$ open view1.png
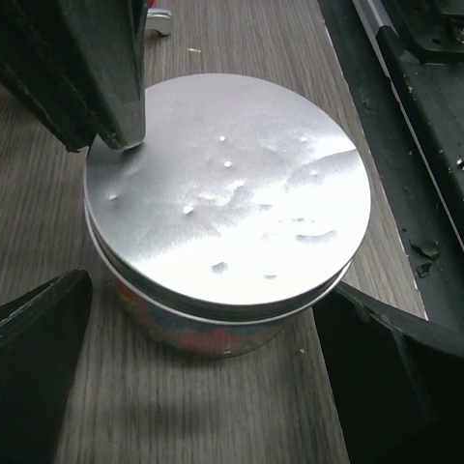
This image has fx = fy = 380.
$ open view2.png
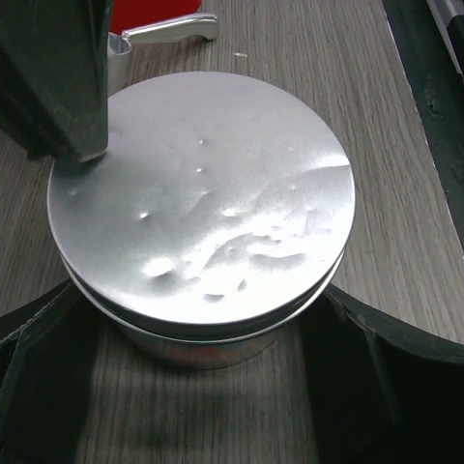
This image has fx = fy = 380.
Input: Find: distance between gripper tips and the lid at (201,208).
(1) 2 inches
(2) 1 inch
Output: 1
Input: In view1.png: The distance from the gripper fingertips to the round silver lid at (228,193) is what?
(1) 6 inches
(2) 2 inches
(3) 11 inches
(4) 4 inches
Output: 2
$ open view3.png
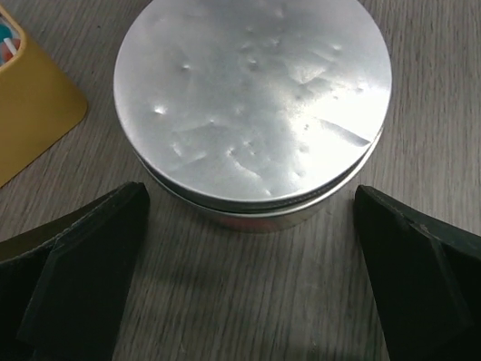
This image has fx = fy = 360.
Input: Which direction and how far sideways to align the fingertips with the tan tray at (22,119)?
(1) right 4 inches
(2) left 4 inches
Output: 2
